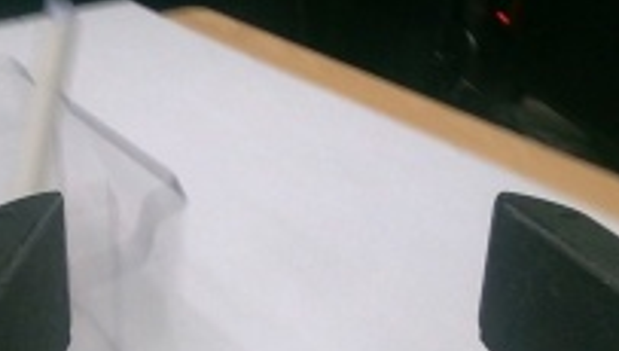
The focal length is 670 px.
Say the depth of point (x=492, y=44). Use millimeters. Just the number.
2167
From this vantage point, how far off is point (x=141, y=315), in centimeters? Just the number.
20.1
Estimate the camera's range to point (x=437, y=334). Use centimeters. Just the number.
31.3
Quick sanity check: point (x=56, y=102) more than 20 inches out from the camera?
no
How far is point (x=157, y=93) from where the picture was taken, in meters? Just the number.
0.502
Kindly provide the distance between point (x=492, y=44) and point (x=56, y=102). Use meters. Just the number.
2.071
